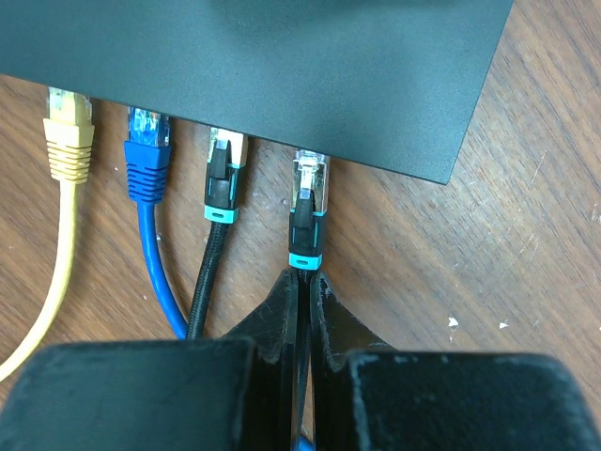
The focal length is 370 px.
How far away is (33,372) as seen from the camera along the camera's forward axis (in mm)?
32

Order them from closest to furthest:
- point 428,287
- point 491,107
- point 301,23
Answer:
point 301,23 → point 491,107 → point 428,287

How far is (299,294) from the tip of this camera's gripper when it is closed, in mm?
27

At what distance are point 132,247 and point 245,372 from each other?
0.139 meters

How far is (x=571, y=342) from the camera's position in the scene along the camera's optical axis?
0.148m

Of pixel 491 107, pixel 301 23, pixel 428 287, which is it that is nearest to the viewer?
pixel 301 23

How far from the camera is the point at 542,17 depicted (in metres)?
0.114

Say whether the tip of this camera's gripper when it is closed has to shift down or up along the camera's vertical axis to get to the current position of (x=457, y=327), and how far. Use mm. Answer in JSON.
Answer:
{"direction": "down", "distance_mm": 22}

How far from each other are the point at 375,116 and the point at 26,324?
18.9 cm

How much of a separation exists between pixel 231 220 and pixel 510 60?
0.108m

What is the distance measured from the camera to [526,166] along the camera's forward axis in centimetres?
12.9

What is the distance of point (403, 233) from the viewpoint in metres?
0.141

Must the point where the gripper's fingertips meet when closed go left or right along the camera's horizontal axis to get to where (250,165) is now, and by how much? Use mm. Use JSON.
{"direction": "left", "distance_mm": 20}

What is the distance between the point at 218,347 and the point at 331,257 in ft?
0.377

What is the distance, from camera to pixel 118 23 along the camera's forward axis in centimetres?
10.6

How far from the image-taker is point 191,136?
0.139 m

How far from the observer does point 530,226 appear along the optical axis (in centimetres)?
13.5

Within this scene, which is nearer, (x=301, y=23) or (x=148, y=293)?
(x=301, y=23)

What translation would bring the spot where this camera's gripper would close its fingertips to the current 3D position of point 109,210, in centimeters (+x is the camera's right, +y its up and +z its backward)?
(-8.1, 2.6, -0.3)

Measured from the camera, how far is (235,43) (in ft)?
0.342

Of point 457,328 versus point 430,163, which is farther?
point 457,328

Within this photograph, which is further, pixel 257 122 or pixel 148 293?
pixel 148 293

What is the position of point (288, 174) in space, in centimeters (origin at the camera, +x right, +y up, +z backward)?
(-0.7, 2.1, -13.9)

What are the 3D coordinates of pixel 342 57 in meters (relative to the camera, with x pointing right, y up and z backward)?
(0.009, 0.048, -0.101)

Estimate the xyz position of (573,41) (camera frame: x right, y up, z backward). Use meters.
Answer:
(0.084, 0.060, -0.115)

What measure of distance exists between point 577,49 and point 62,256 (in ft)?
0.659

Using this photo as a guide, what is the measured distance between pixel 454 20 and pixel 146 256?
13.1 centimetres
